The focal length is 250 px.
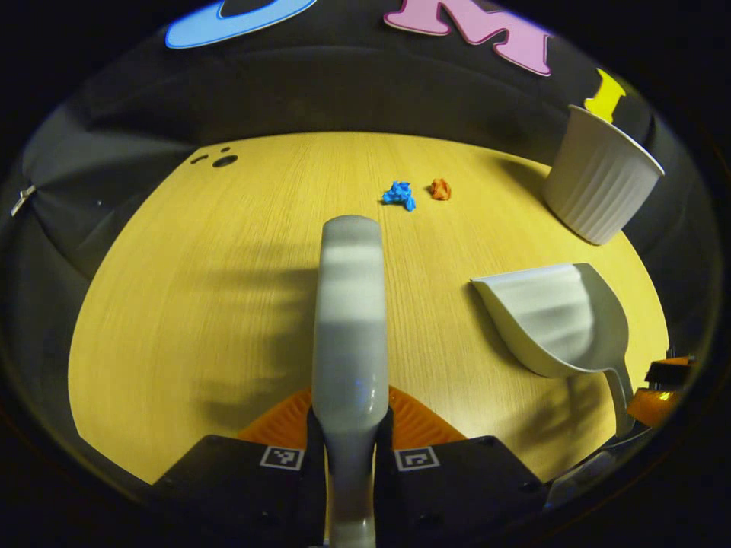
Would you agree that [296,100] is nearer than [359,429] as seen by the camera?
No

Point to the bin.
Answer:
(598,179)

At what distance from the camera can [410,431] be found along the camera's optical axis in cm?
8.6

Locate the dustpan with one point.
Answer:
(557, 320)

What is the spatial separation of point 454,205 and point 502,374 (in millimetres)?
257

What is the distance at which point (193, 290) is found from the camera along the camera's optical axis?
20.8 cm

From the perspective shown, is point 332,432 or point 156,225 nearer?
point 332,432

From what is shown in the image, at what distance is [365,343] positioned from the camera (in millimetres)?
116

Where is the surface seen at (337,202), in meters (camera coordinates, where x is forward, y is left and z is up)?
(0.306, 0.035, 0.108)

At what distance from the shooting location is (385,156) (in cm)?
40.1

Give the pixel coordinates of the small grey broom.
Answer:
[351, 304]

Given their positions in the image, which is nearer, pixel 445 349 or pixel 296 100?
pixel 445 349

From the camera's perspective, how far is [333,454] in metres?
0.086

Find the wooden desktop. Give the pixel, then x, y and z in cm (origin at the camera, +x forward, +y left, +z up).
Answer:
(187,304), at (19.8, 18.0, -3.5)

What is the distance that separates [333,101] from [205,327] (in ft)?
1.735

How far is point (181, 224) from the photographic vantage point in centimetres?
26.8

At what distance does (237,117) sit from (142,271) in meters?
0.440

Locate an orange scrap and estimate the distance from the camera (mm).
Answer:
(440, 189), 327 mm

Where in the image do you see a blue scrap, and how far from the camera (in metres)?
(399, 195), 0.302 metres

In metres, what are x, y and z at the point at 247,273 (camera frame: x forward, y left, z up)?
(0.227, 0.119, 0.001)

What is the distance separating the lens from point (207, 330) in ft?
0.606

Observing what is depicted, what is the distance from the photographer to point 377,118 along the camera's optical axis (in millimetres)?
442

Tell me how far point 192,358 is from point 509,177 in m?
0.611
